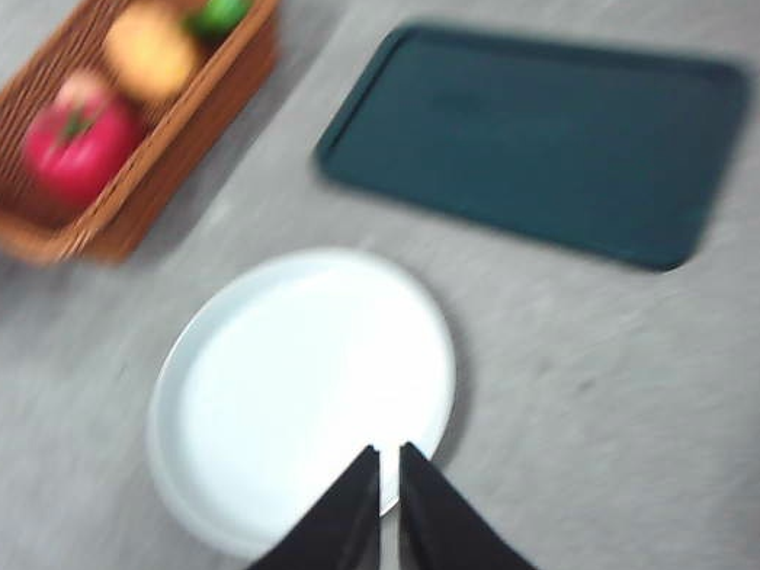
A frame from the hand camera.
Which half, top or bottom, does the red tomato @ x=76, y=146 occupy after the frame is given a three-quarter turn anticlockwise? top
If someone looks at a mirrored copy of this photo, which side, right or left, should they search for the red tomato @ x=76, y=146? right
